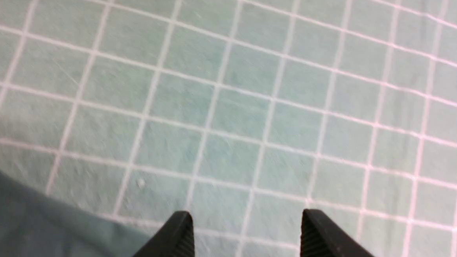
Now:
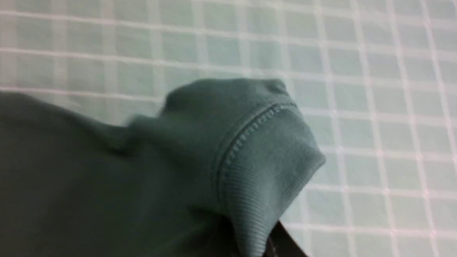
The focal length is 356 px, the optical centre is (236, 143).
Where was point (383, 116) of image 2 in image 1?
out of view
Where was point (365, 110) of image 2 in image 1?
out of view
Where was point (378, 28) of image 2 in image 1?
out of view
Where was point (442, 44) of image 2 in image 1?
out of view
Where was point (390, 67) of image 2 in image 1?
out of view
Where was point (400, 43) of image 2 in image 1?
out of view
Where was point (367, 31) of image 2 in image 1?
out of view
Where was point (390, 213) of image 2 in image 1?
out of view
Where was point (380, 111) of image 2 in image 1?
out of view
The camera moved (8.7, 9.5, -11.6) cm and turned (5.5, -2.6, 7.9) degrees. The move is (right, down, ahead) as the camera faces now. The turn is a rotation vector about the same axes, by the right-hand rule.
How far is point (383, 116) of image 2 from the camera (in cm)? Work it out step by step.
Same point in image 1: out of view, so can't triangulate
Estimated depth ~ 34.4 cm
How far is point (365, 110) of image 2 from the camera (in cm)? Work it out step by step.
Same point in image 1: out of view, so can't triangulate
Estimated depth ~ 34.3 cm
